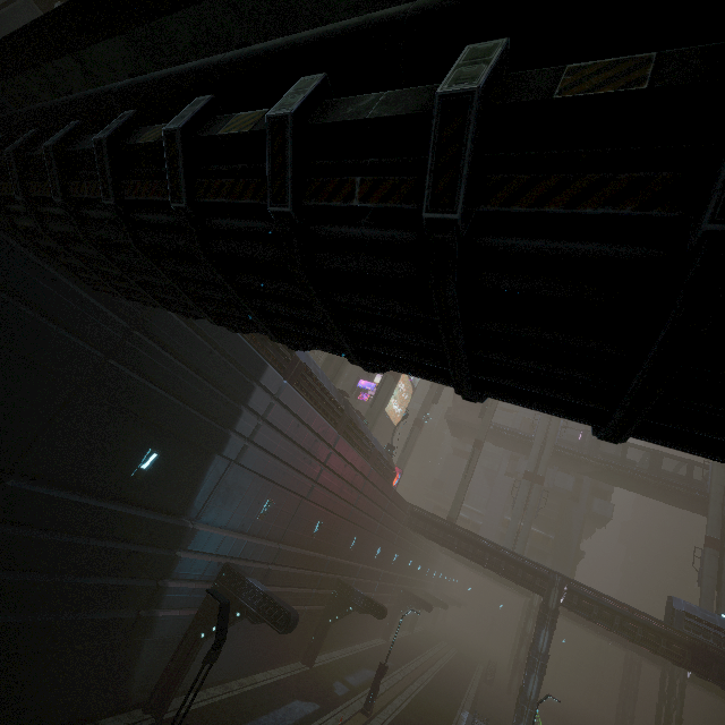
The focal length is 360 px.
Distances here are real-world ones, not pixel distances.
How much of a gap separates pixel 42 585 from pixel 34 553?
0.99 meters

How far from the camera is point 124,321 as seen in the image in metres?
9.18

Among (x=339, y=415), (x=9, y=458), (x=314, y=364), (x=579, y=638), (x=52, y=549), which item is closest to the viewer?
(x=9, y=458)

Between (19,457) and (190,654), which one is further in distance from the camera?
(190,654)

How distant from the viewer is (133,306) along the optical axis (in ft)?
29.8

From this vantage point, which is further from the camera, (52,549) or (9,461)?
(52,549)

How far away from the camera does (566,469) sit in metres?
47.5

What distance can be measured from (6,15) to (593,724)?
83986mm

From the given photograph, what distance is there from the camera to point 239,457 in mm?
13562

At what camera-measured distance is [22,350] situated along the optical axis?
7.46 meters

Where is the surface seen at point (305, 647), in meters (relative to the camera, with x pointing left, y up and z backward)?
(3.56, -17.72, -22.55)

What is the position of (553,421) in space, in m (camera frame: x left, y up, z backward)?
(-23.48, -7.32, -44.59)

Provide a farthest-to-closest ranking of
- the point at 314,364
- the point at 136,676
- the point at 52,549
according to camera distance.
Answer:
the point at 314,364 → the point at 136,676 → the point at 52,549

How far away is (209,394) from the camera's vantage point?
1166cm

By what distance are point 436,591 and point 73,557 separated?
61.1 m

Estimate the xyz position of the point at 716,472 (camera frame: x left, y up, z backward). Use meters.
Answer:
(-36.16, -11.28, -37.03)

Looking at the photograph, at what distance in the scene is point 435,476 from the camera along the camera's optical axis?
71.4m

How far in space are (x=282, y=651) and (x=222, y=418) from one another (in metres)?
16.3

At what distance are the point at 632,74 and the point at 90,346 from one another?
10.5 meters

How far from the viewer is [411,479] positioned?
7212 centimetres

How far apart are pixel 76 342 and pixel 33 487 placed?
3.44 metres

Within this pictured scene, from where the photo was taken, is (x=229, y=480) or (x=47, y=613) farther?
(x=229, y=480)

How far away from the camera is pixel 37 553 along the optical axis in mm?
8586
